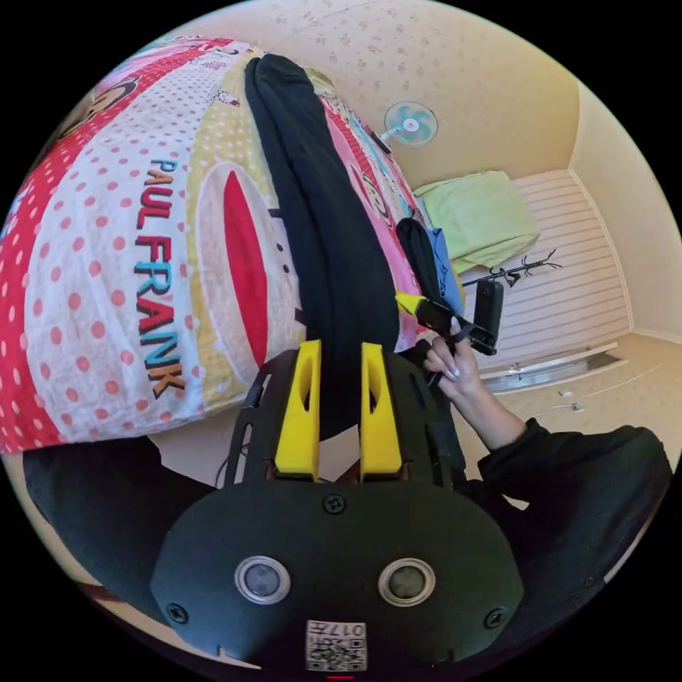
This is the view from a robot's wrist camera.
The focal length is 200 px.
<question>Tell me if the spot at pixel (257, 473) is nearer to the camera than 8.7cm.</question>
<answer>Yes.</answer>
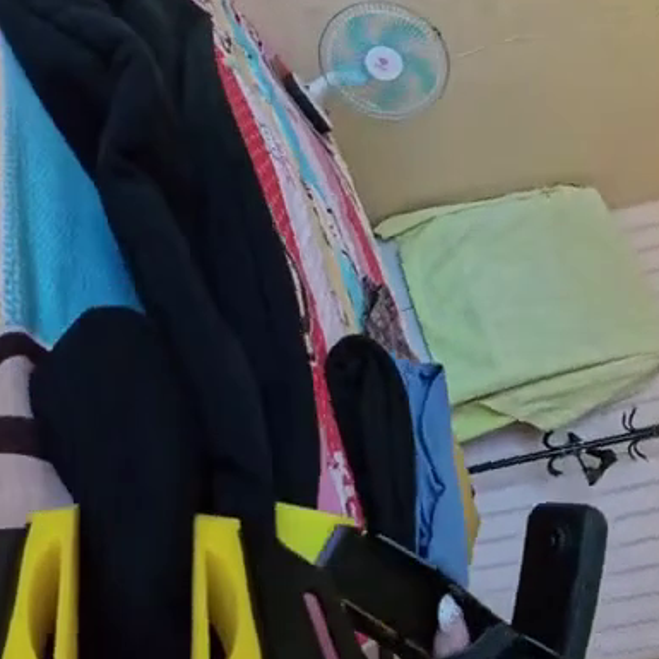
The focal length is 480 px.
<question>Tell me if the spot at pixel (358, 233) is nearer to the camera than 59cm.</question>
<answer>No.</answer>
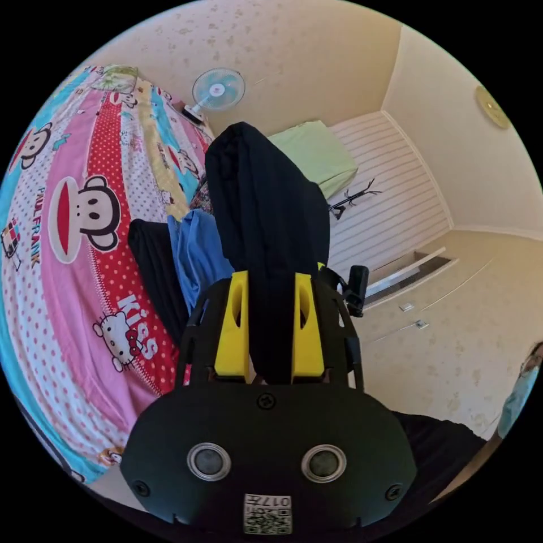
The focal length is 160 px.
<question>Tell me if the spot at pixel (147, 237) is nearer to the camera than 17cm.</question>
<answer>No.</answer>
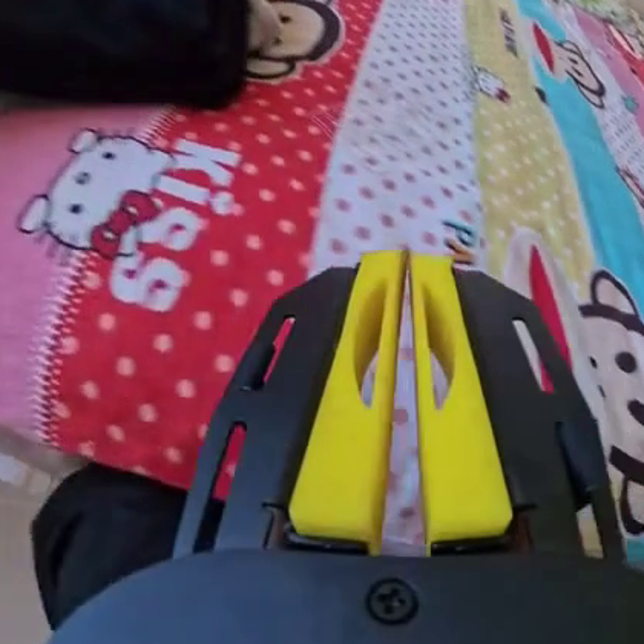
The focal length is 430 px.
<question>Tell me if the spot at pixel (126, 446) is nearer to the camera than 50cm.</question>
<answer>Yes.</answer>
